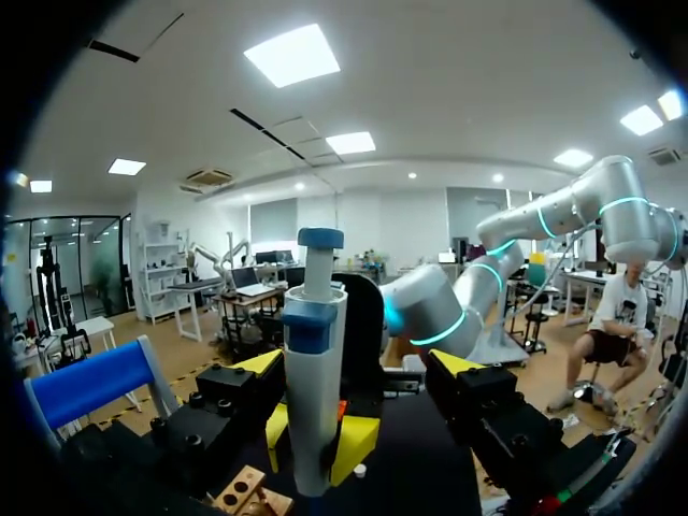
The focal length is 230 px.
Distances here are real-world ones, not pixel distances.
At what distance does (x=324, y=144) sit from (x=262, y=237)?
3946 millimetres

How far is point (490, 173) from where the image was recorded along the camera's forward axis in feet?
11.62

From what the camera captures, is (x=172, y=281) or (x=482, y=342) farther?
(x=172, y=281)

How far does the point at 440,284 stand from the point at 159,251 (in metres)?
5.04

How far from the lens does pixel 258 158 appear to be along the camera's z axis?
3.05m

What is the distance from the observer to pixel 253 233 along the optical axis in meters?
6.11

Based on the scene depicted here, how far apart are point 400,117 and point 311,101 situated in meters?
1.03

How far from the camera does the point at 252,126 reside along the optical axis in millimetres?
2060

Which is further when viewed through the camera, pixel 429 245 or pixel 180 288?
pixel 429 245

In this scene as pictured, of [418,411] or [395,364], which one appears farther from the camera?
[395,364]

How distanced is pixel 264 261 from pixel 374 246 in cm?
300.4

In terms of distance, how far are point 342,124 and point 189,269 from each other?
265.9 centimetres

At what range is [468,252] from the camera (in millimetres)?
4653

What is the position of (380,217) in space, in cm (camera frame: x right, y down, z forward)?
(57.7, -119.1, 518.9)

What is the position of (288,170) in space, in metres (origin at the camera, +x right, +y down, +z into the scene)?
(-1.224, -1.818, 3.804)

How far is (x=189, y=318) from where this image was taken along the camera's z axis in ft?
11.03

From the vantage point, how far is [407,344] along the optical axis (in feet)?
7.21

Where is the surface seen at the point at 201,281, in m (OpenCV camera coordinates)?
(-2.485, 0.196, 3.092)

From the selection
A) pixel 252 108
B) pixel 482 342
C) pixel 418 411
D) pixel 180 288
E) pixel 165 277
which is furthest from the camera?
pixel 165 277

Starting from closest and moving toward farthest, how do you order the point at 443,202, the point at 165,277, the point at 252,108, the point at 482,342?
1. the point at 252,108
2. the point at 482,342
3. the point at 165,277
4. the point at 443,202

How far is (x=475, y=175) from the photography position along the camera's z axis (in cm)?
379.6

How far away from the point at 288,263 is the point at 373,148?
3.69m

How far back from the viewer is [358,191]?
5.23m
